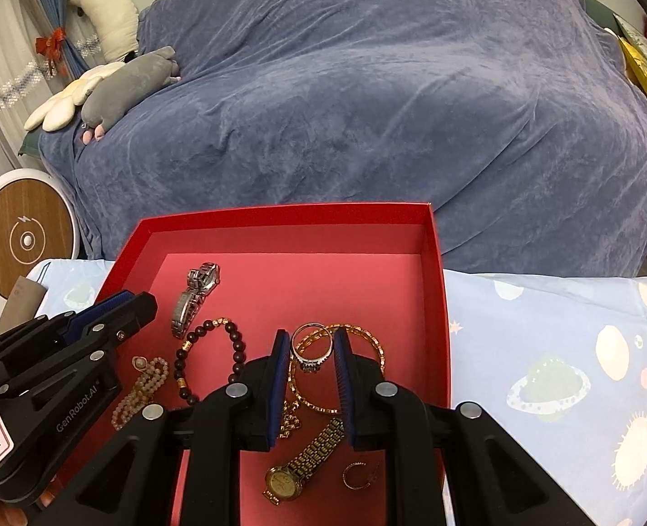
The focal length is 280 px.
Query: Is the spot at x=474, y=107 nearer than 600 mm to the camera or not?
[A] Yes [B] No
Result: A
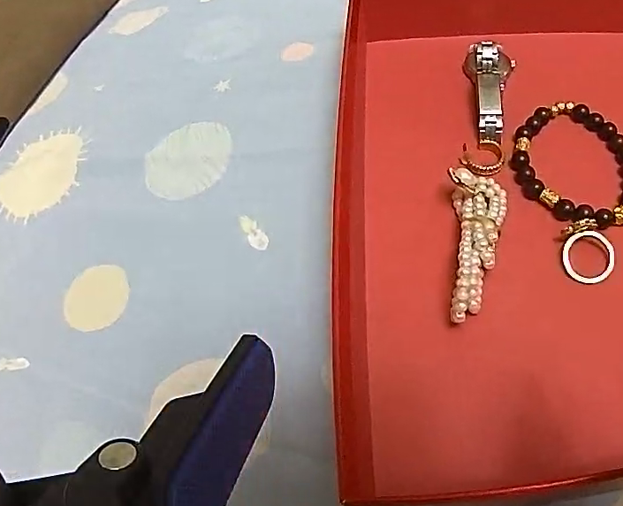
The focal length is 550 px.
Query: Is the spot at x=414, y=267 nearer than 350 mm to the camera or not?
[A] No [B] Yes
Result: B
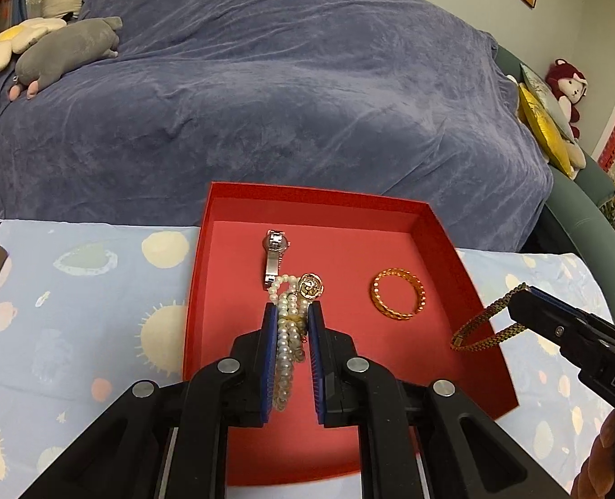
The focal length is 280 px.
Query: Is the spot at x=290, y=299 nearer than 190 mm to the camera or not?
[A] No [B] Yes
Result: B
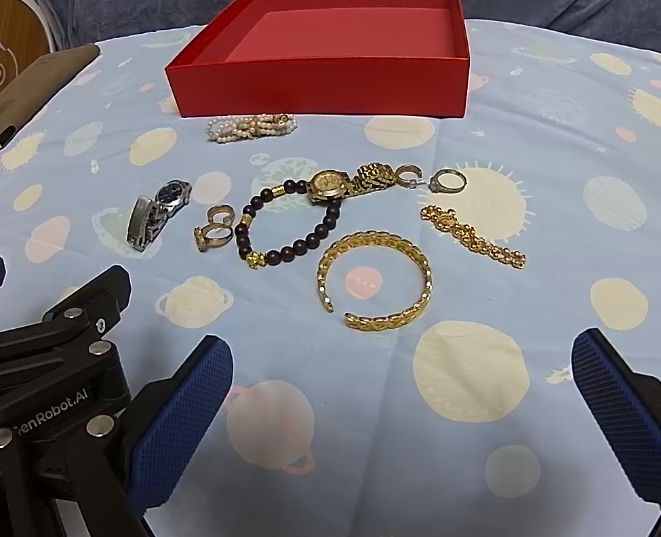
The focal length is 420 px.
Query: Is the spot at x=288, y=255 nearer than 500 mm to the camera or not?
[A] Yes [B] No
Result: A
